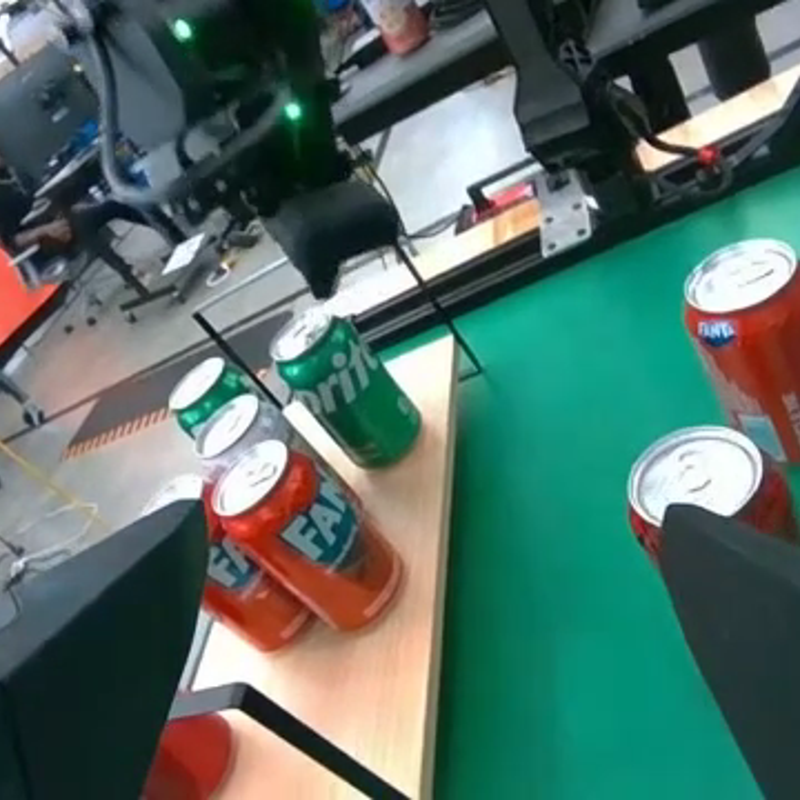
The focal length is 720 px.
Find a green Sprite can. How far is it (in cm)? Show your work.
Pixel: (332, 370)
Endpoints: (291, 319), (398, 458)
Size in pixels = sqrt((398 - 291)^2 + (458 - 319)^2) = 175 px
Real size ≈ 13.2 cm
Depth = focal length * real size / size in pixels = 720 * 13.2 / 175 = 54.3 cm
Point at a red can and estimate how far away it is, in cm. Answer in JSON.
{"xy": [756, 312], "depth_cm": 34.8}
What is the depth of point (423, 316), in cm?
75.7
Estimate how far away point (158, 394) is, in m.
3.488
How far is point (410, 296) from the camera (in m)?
0.802
